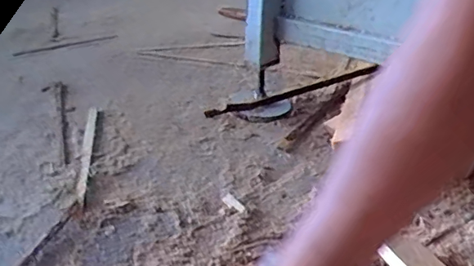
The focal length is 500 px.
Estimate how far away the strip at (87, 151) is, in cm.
81.9
